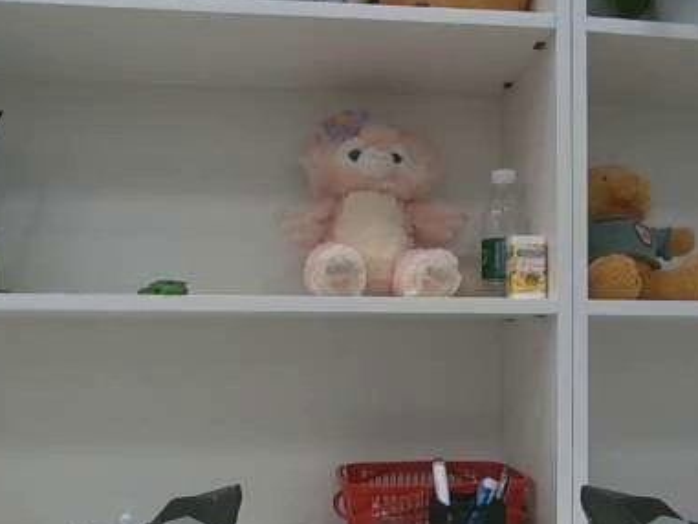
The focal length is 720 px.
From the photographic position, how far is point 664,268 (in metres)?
1.06

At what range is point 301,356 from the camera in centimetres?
105.4

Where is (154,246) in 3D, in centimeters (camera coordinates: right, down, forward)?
(-28.0, -2.0, 105.8)

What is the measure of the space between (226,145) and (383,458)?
519mm

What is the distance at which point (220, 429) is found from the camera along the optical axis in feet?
3.39

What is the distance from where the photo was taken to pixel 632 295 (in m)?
0.87

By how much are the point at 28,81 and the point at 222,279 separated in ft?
1.29

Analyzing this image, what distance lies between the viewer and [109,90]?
3.538 ft

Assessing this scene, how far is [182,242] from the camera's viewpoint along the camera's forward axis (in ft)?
3.48

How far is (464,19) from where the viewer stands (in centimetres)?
88.0

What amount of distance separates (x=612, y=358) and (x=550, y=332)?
28.5 cm

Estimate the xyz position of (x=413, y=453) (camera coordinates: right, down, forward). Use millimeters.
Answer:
(96, 288, 1051)

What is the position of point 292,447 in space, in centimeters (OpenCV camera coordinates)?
(-8.3, 27.4, 103.8)

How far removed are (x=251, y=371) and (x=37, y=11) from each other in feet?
1.73

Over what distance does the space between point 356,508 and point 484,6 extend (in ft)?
2.19

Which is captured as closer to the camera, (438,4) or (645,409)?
(438,4)

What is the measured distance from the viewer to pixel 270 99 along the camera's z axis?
1097 mm

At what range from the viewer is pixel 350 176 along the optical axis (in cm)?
97.2

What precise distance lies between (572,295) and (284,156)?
1.558 ft

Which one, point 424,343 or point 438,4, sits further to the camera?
point 424,343

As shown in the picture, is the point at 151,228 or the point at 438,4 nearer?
the point at 438,4
